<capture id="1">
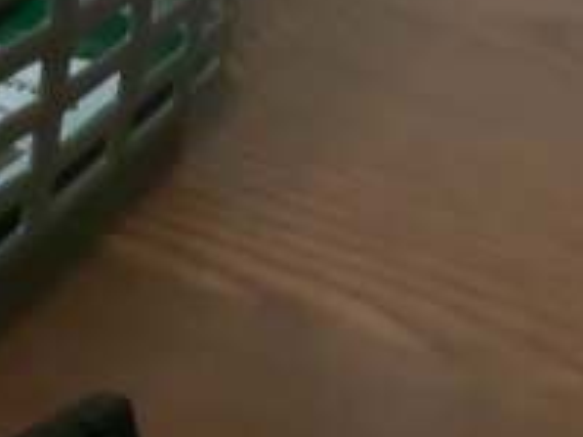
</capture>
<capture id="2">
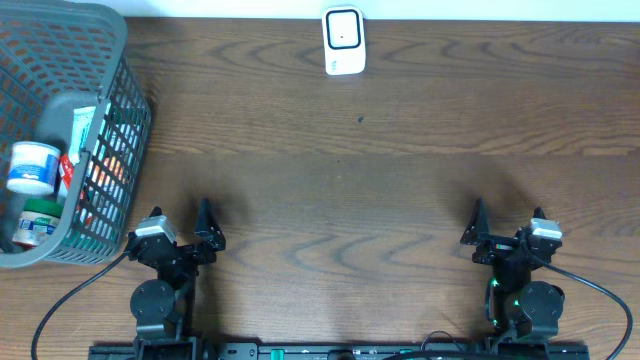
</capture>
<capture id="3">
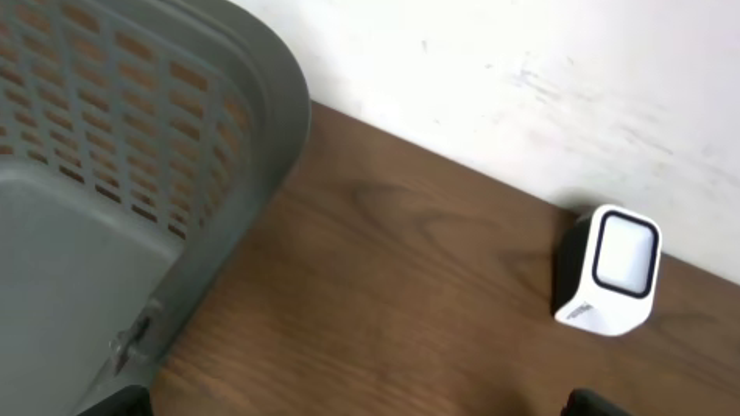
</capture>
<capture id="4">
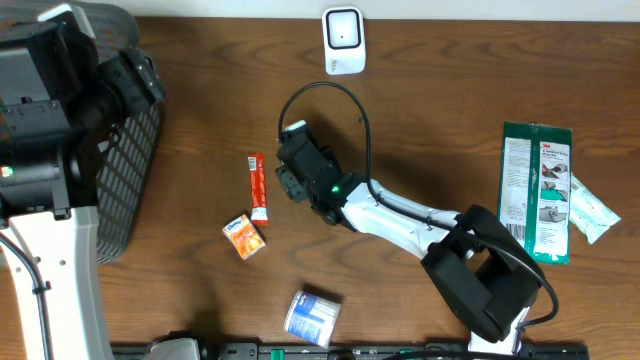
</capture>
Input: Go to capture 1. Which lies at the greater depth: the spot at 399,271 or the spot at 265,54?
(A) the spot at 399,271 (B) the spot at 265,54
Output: B
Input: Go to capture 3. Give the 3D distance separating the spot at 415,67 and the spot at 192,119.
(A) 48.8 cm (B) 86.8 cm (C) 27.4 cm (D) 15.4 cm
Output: C
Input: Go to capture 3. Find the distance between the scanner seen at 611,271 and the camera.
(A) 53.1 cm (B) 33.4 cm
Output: A
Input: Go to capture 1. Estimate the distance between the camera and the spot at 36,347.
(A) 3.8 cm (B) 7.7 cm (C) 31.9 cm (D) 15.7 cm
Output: C
